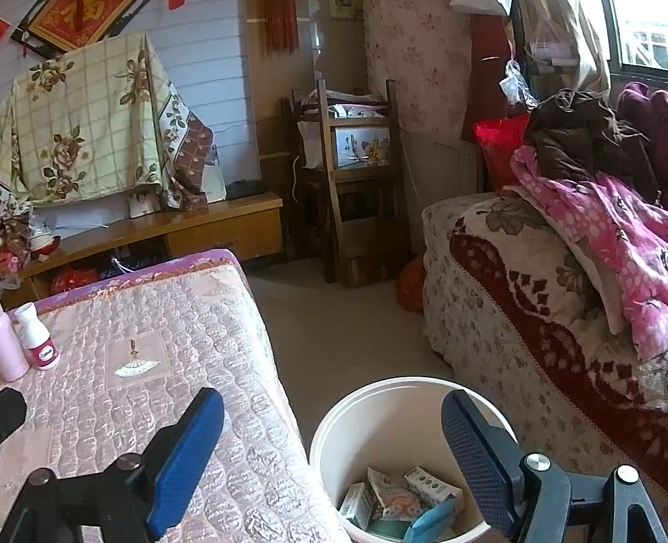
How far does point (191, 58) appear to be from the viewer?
137.6 cm

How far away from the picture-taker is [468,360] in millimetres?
842

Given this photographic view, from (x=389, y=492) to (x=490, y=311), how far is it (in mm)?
435

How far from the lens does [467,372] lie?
33.77 inches

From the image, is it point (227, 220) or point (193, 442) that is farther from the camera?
point (227, 220)

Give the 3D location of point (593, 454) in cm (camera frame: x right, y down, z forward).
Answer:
(46.9, 31.4, 41.5)

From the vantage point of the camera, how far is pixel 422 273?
4.249 ft

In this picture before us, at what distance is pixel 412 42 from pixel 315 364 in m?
1.486

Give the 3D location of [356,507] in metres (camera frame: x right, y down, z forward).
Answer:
(0.037, 0.367, 0.445)

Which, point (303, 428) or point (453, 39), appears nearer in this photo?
point (303, 428)

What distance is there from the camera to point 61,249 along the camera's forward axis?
125.6cm

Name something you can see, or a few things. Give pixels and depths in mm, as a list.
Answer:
- table (113, 351): 448 mm
- white bucket (340, 440): 442 mm
- floral sofa (547, 351): 515 mm

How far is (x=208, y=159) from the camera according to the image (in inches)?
61.79

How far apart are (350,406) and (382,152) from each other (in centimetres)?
127.8

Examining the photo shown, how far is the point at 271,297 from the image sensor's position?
1.517 meters

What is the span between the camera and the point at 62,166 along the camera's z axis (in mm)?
1197

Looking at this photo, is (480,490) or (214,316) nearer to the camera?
(480,490)

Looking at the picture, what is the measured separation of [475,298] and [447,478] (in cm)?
41.3
